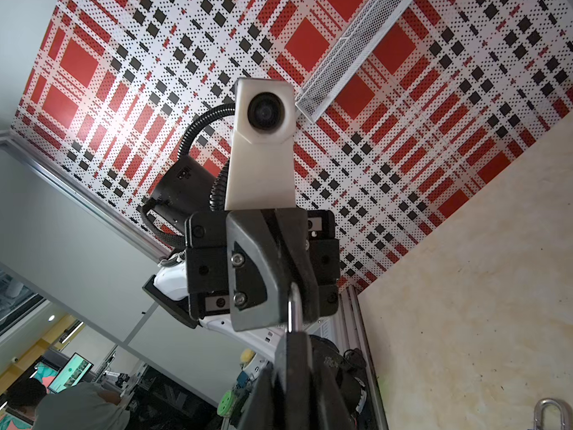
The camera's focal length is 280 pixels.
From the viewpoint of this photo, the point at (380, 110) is 65.4 centimetres away.
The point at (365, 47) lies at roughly 54.6 centimetres from the camera.
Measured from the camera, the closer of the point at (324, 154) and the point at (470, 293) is the point at (470, 293).
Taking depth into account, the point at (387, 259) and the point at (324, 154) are 32.4 centimetres apart.
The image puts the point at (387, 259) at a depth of 77.8 centimetres.
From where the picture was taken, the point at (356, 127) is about 67.1 centimetres away.
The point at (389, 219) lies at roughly 74.1 centimetres from the camera.
